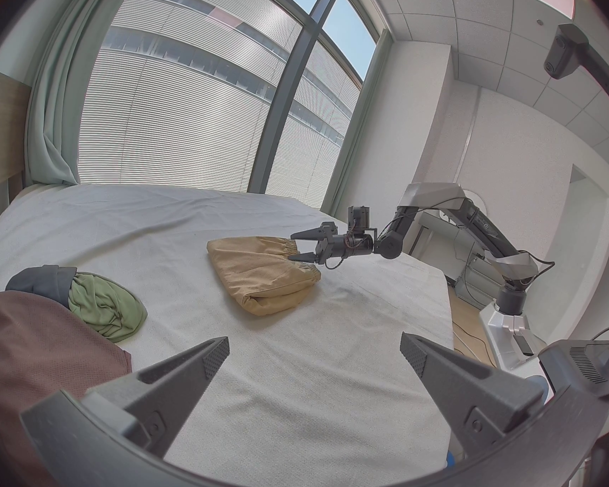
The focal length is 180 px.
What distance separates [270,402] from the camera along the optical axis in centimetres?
18.4

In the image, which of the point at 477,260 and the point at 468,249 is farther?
the point at 468,249

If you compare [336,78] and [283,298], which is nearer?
[283,298]

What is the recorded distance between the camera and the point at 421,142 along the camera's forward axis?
5.359 ft

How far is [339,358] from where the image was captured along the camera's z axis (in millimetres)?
281

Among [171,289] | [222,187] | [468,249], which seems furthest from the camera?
[468,249]

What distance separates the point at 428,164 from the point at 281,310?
106.43 inches

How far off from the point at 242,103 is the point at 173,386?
61.31 inches

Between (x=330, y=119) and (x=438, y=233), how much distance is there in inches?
73.58

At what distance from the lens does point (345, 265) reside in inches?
24.73

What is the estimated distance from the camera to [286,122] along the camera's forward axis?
139.9cm

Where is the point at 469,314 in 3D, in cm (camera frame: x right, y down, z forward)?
(185.6, 79.7, 152.7)

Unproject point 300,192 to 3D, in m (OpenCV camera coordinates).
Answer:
(-0.049, -0.545, 1.907)

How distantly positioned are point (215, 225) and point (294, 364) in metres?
0.528

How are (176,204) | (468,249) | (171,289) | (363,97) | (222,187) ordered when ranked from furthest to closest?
(468,249)
(363,97)
(222,187)
(176,204)
(171,289)

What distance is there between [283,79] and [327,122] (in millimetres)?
660

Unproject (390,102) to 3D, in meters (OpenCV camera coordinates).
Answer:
(0.984, -1.656, 1.692)

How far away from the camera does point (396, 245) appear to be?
15.76 inches

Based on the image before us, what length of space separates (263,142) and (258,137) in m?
0.059

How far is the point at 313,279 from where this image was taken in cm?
43.8

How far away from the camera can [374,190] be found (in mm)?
1993

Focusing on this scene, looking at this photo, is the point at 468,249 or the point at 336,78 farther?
the point at 468,249

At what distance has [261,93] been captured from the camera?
3.843 ft
